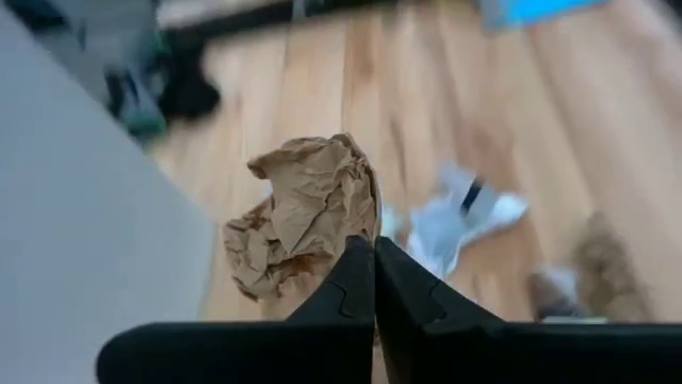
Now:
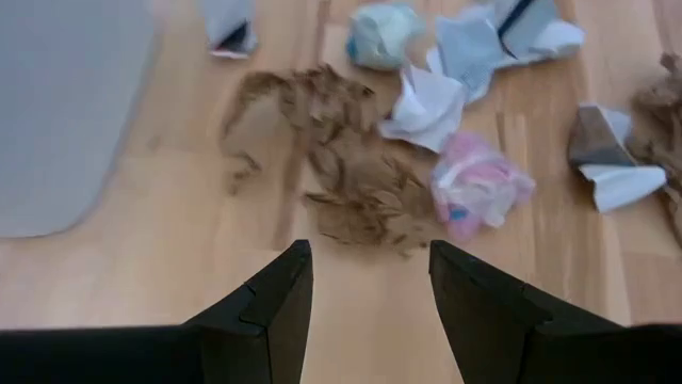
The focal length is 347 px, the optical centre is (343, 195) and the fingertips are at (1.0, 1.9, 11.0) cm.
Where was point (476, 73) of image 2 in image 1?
[448, 248]
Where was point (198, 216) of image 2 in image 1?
out of view
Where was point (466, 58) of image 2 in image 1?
[438, 238]
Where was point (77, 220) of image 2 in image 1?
out of view
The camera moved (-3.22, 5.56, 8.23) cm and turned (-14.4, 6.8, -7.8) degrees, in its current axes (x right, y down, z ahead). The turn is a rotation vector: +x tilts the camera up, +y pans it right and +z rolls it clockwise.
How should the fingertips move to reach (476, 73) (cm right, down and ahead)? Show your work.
Same point in image 1: (448, 248)
Lens distortion: small
Corrected for the turn = (448, 248) rotated by (14.4, -6.8, 7.8) degrees = (402, 171)
Parallax in y = 171 - 73 = 98 px
Pixels from centre = 171 - 195 = -24 px
Depth = (focal length × move down - pixels from centre × move ahead) / parallax = (347 × 5.56 - (-24) × 8.23) / 98 = (1929.32 - (-197.52)) / 98 = 2126.84 / 98 = 21.7 cm
Right of the camera = (x - centre x) × depth / focal length = (476 - 343) × 21.7 / 347 = 8.3 cm
Down from the camera = (y - centre y) × depth / focal length = (73 - 195) × 21.7 / 347 = -7.6 cm
From the fingertips = (right, down, depth) - fingertips = (8.3, -7.6, 21.7) - (1.0, 1.9, 11.0) = (7.3, -9.5, 10.7) cm
Would closing now pinch that exact spot? no
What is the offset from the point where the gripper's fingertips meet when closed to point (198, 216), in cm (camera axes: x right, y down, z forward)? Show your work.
Same point in image 1: out of view, so can't triangulate
Depth ≈ 20.7 cm
Right of the camera = (x - centre x) × depth / focal length = (198 - 343) × 20.7 / 347 = -8.6 cm
Down from the camera = (y - centre y) × depth / focal length = (216 - 195) × 20.7 / 347 = 1.3 cm
From the fingertips = (right, down, depth) - fingertips = (-8.6, 1.3, 20.7) - (1.0, 1.9, 11.0) = (-9.6, -0.6, 9.7) cm
Would closing now pinch that exact spot? no
